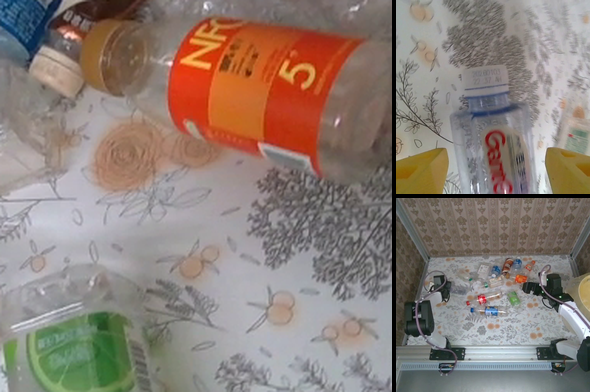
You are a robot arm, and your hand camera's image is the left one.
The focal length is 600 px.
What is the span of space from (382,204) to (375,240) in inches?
0.65

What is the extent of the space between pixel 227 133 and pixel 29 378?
13.3 cm

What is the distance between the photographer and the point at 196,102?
270 mm

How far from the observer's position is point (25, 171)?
1.069 feet

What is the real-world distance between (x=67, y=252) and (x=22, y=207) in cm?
4.6

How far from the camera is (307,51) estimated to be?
246mm

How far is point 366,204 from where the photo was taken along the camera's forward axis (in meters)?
0.281

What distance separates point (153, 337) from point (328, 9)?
0.552ft

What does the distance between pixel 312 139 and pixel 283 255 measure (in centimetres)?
6.4

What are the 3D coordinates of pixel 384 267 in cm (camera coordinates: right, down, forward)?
(7.8, 3.0, 26.8)

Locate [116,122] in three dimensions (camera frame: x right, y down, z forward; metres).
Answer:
(-0.046, -0.042, 0.346)

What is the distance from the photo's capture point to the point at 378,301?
0.263 metres

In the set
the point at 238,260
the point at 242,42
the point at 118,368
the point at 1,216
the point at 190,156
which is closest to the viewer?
the point at 118,368

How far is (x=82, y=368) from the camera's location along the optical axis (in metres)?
0.231

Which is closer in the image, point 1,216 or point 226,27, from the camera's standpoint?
point 226,27

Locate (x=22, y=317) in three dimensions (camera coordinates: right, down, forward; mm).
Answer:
(-75, 52, 251)

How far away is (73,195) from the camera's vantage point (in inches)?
13.23

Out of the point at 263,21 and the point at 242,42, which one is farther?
the point at 263,21

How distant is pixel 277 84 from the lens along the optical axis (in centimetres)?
24.7

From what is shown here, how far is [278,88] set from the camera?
9.69 inches

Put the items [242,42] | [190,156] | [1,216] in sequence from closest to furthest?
[242,42], [190,156], [1,216]

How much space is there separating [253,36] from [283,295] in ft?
0.372
